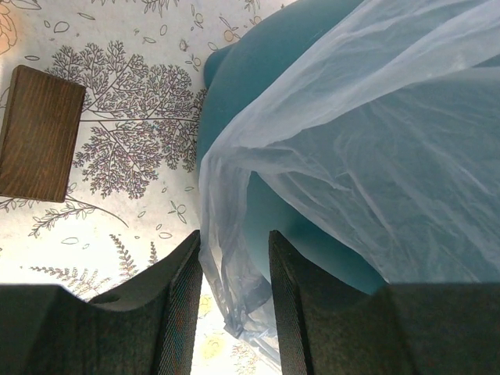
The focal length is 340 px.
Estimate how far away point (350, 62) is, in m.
0.116
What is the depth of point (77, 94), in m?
0.165
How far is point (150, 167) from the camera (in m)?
0.212
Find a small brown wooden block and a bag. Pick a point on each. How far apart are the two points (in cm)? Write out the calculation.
Small brown wooden block: at (46, 99), depth ≈ 15.6 cm
Bag: at (407, 130), depth ≈ 11.1 cm
Difference across the image ≈ 14.9 cm
Depth difference = 15.6 - 11.1 = 4.5 cm
Distance = √(difference across the image² + depth difference²) = √(14.9² + 4.5²) = 15.6 cm
